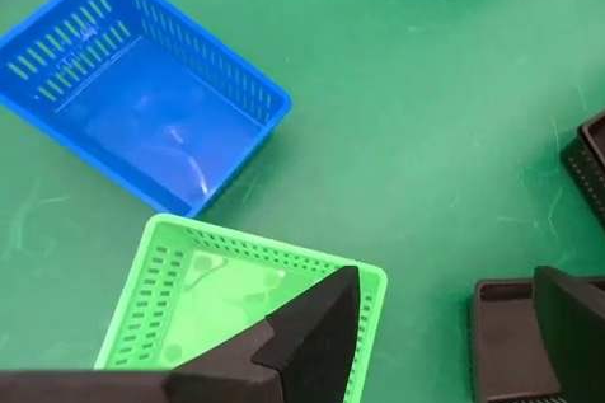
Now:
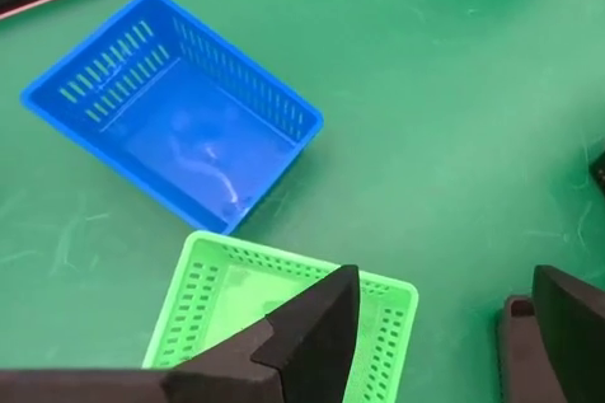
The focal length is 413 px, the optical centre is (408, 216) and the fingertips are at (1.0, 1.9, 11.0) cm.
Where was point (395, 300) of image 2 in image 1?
[365, 285]
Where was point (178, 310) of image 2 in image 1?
[139, 296]
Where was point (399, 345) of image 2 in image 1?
[368, 329]
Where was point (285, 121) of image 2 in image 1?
[253, 103]
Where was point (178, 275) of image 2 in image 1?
[139, 259]
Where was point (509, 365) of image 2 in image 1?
[479, 349]
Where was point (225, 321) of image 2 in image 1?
[193, 308]
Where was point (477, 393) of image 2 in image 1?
[446, 377]
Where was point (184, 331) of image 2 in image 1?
[147, 318]
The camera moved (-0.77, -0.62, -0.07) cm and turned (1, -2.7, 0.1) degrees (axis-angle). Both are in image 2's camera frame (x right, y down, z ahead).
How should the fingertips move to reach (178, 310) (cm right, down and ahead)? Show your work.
In image 1: (139, 296)
Lens distortion: small
Without the rotation = (139, 296) rotated by (-1, 2.7, -0.1) degrees = (165, 302)
Parallax in x = 165 - 178 = -13 px
Pixels from centre = 165 - 408 = -243 px
Depth = (focal length * move right - pixels from centre * move ahead) / parallax = (413 * (-0.77) - (-243) * (-0.07)) / (-13) = (-318.01 - 17.01) / (-13) = -335.02 / (-13) = 25.8 cm
Right of the camera: about -14.5 cm
Down from the camera: about 6.0 cm
From the fingertips = (right, down, depth) - fingertips = (-14.5, 6.0, 25.8) - (1.0, 1.9, 11.0) = (-15.5, 4.1, 14.8) cm
Between the fingers? no
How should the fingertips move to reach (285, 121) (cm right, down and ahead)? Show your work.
In image 1: (253, 103)
Lens distortion: small
Without the rotation = (253, 103) rotated by (-1, 2.7, -0.1) degrees = (275, 113)
Parallax in x = 275 - 285 = -10 px
Pixels from centre = 275 - 408 = -133 px
Depth = (focal length * move right - pixels from centre * move ahead) / parallax = (413 * (-0.77) - (-133) * (-0.07)) / (-10) = (-318.01 - 9.31) / (-10) = -327.32 / (-10) = 32.7 cm
Right of the camera = (x - centre x) * depth / focal length = (285 - 408) * 32.7 / 413 = -9.7 cm
Down from the camera = (y - centre y) * depth / focal length = (121 - 216) * 32.7 / 413 = -7.5 cm
From the fingertips = (right, down, depth) - fingertips = (-9.7, -7.5, 32.7) - (1.0, 1.9, 11.0) = (-10.7, -9.4, 21.7) cm
Between the fingers? no
